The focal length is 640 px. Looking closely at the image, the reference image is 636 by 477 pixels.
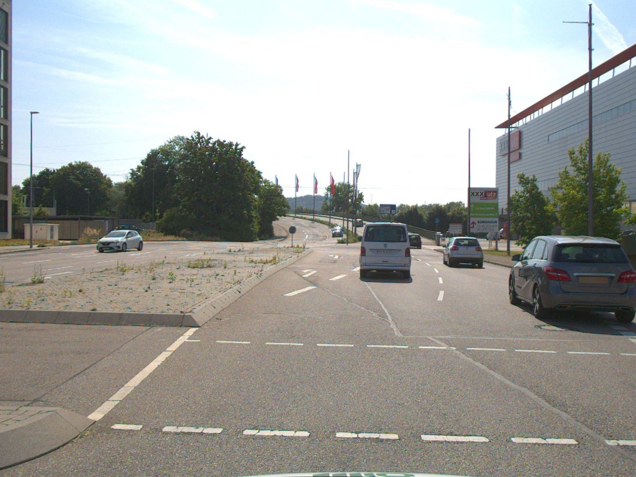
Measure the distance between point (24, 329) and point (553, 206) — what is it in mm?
39252

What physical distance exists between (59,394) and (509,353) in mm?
5561

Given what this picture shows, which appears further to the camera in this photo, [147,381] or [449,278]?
[449,278]

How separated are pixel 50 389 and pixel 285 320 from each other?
5519mm

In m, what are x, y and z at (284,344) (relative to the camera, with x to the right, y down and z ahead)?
(-0.46, 1.39, 8.84)

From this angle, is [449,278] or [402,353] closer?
[402,353]

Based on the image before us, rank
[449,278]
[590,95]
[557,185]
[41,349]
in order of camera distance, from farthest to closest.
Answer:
[557,185], [590,95], [449,278], [41,349]

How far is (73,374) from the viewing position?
6.80 meters

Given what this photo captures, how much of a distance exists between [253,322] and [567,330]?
5.23 meters

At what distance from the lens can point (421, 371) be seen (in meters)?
7.24

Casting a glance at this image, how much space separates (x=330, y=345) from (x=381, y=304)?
5529 millimetres

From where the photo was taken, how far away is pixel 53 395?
19.4 feet

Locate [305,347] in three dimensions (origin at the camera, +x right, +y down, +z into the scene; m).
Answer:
(-0.17, 1.41, 8.75)

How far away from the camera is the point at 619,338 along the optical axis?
10035mm

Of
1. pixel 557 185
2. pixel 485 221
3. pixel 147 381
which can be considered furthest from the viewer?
pixel 485 221

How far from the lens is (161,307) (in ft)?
36.3

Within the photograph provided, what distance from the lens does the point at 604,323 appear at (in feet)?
38.2

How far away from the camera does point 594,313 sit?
34.2 feet

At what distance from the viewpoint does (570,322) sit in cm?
1168

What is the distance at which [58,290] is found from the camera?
13786mm

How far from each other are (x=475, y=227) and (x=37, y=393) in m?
60.1

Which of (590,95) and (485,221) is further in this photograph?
(485,221)

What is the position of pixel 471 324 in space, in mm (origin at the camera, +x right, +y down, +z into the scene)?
(2668, 1424, 11128)
